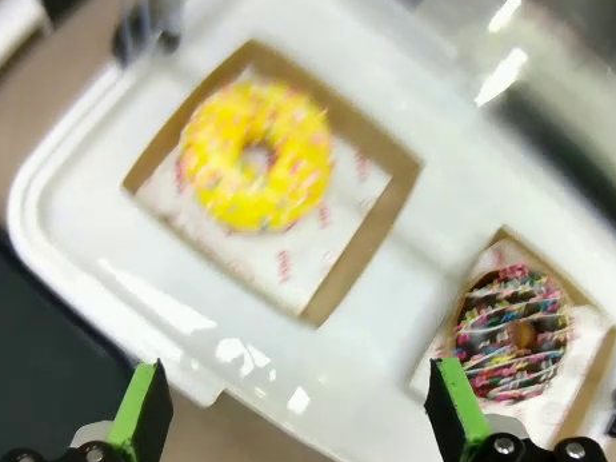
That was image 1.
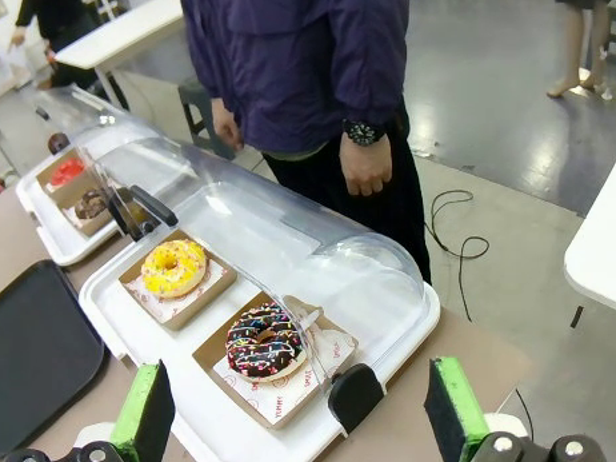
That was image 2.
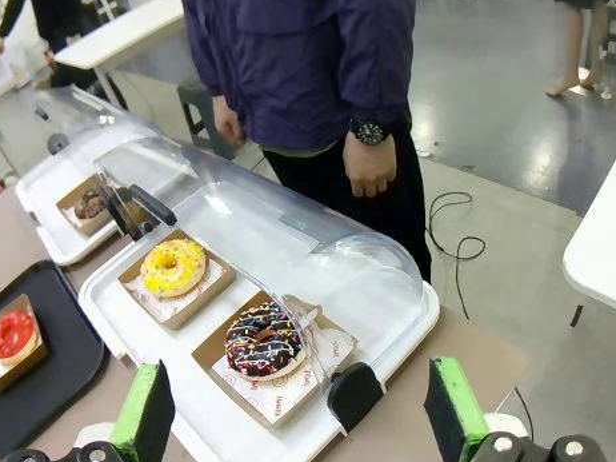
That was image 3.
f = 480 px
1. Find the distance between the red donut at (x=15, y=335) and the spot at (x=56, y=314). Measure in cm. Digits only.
8.0
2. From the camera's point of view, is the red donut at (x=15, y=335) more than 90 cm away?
no
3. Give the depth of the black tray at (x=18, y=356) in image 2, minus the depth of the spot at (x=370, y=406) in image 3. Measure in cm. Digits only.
20.3
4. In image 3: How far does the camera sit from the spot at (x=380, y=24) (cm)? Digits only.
59.5
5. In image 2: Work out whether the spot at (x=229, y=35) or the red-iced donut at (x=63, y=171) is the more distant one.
red-iced donut at (x=63, y=171)
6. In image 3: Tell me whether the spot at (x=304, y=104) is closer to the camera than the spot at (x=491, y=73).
yes
